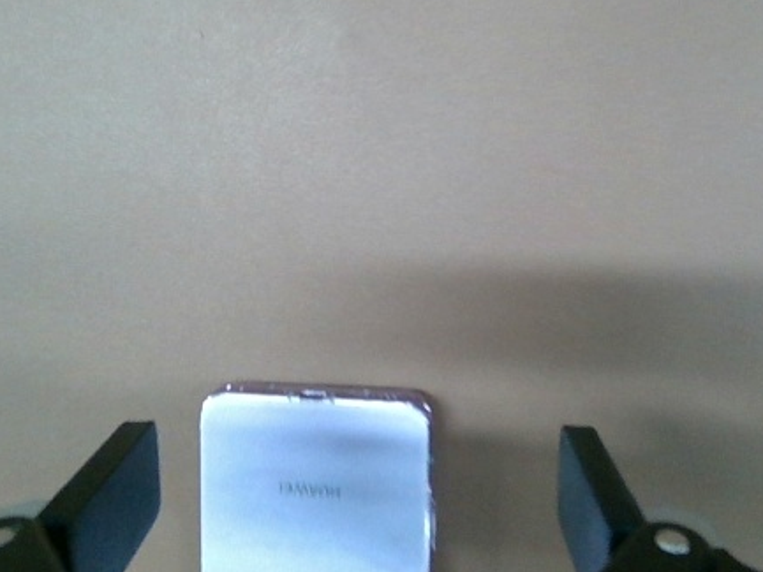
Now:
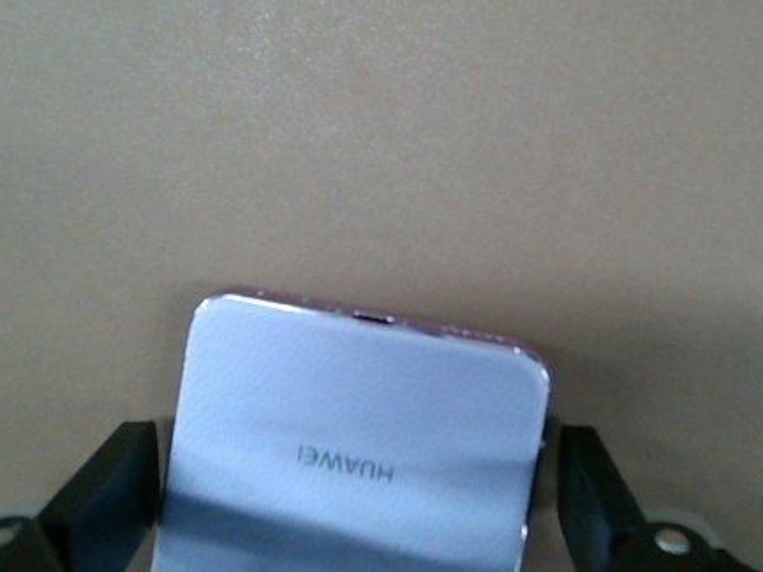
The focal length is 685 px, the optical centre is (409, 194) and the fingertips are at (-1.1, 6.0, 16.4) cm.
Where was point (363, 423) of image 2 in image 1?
[317, 463]
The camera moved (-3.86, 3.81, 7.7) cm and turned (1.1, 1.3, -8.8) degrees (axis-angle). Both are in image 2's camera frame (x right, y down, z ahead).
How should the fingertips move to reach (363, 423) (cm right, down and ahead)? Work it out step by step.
Same point in image 1: (317, 463)
Lens distortion: small
With the camera's turn undone = (317, 463) rotated by (-1.1, -1.3, 8.8) degrees = (259, 461)
Shift in x = 259 − 363 = -104 px
Pixels from centre = 259 − 409 = -150 px
Depth = (focal length × move right − pixels from centre × move ahead) ÷ shift = (685 × (-3.86) − (-150) × 7.7) ÷ (-104) = (-2644.1 − (-1155)) ÷ (-104) = -1489.1 ÷ (-104) = 14.3 cm
Right of the camera = (x − centre x) × depth ÷ focal length = (363 − 409) × 14.3 ÷ 685 = -1.0 cm
Down from the camera = (y − centre y) × depth ÷ focal length = (423 − 194) × 14.3 ÷ 685 = 4.8 cm
From the fingertips = (right, down, depth) − fingertips = (-1.0, 4.8, 14.3) − (-1.1, 6.0, 16.4) = (0.1, -1.2, -2.1) cm
Would closing now pinch that exact spot? maybe
